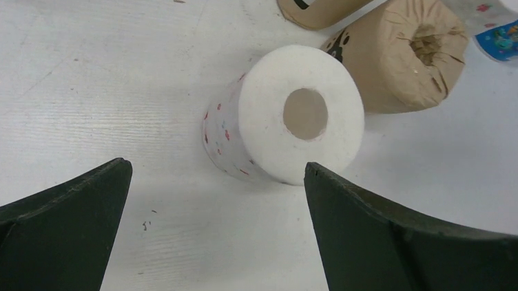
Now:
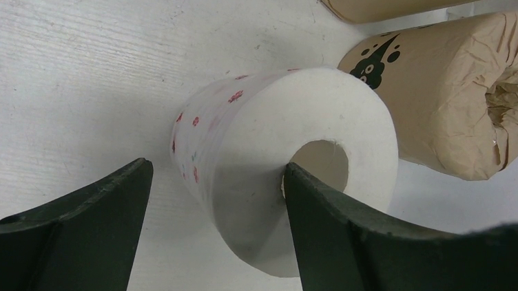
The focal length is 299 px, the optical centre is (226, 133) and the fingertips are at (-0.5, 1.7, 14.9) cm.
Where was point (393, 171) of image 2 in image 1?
[359, 103]
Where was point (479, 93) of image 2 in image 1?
[404, 44]
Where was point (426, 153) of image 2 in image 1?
[385, 94]
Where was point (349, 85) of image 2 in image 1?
[310, 52]
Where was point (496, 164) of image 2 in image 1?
[439, 92]
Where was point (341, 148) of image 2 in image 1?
[317, 93]
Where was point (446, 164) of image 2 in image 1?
[399, 97]
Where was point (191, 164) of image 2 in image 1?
[222, 132]
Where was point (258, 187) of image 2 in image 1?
[269, 122]
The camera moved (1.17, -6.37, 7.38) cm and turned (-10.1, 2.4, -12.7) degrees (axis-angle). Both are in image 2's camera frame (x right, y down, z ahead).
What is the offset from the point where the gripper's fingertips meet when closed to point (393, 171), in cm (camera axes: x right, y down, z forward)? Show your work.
Match in image 1: (359, 103)
Lens distortion: small
Corrected for the turn = (359, 103) rotated by (10.1, -2.4, 12.7) degrees = (357, 79)
Shift in y = 79 − 171 = -92 px
Pixels from centre = 79 − 133 = -54 px
Depth = (focal length × move down − pixels from centre × move ahead) ÷ shift = (299 × (-6.37) − (-54) × 7.38) ÷ (-92) = (-1904.63 − (-398.52)) ÷ (-92) = -1506.11 ÷ (-92) = 16.4 cm
Right of the camera = (x − centre x) × depth ÷ focal length = (393 − 226) × 16.4 ÷ 299 = 9.2 cm
Down from the camera = (y − centre y) × depth ÷ focal length = (171 − 133) × 16.4 ÷ 299 = 2.1 cm
From the fingertips = (right, down, depth) − fingertips = (9.2, 2.1, 16.4) − (-0.5, 1.7, 14.9) = (9.7, 0.4, 1.5) cm
Is that point where the fingertips would close? no
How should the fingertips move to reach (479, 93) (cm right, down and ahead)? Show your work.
Match in image 1: (404, 44)
Lens distortion: small
Corrected for the turn = (404, 44) rotated by (10.1, -2.4, 12.7) degrees = (419, 29)
Shift in y = 29 − 93 = -64 px
Pixels from centre = 29 − 133 = -104 px
Depth = (focal length × move down − pixels from centre × move ahead) ÷ shift = (299 × (-6.37) − (-104) × 7.38) ÷ (-64) = (-1904.63 − (-767.52)) ÷ (-64) = -1137.11 ÷ (-64) = 17.8 cm
Right of the camera ≈ 15.3 cm
Down from the camera ≈ -2.4 cm
From the fingertips = (right, down, depth) − fingertips = (15.3, -2.4, 17.8) − (-0.5, 1.7, 14.9) = (15.8, -4.1, 2.9) cm
Is that point where the fingertips would close? no
